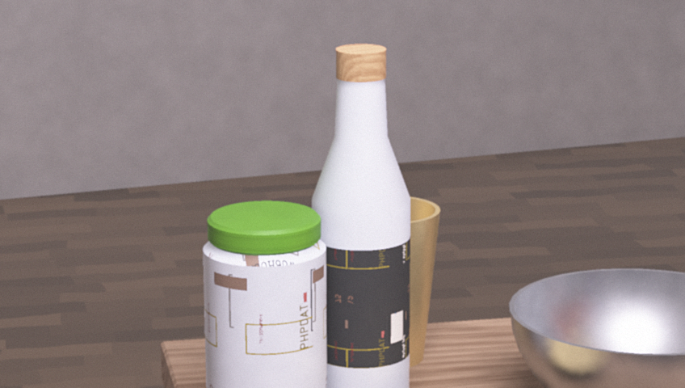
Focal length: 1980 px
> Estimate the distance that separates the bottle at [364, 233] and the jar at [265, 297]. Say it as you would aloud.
seventy-seven millimetres
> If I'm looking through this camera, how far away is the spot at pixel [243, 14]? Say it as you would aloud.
four thousand two hundred fifty-eight millimetres
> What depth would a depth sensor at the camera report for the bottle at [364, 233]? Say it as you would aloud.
one thousand one hundred seventy-five millimetres
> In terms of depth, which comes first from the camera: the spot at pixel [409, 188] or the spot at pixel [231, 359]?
the spot at pixel [231, 359]
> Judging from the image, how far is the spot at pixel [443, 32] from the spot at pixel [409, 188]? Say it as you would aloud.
three hundred ninety-five millimetres
